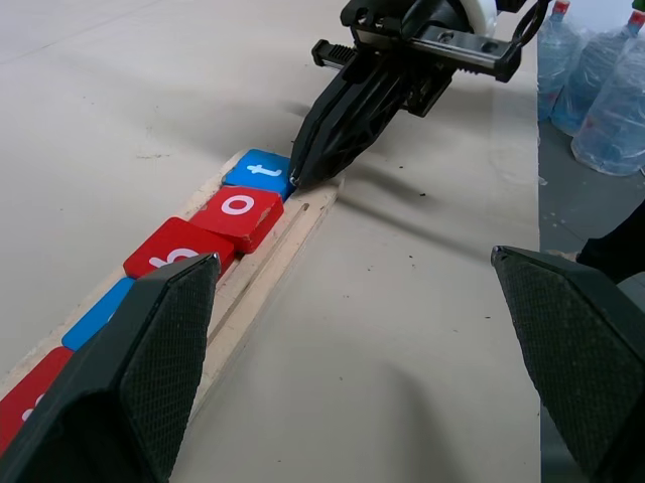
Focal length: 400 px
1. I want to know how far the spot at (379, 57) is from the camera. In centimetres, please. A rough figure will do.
~19cm
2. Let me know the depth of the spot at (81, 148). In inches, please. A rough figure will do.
~9in
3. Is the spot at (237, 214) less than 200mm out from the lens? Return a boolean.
True
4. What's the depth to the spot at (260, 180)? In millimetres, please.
~194mm
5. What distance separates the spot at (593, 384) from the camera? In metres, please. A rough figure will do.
~0.07m
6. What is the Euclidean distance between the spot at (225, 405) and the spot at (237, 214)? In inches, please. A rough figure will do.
~3in
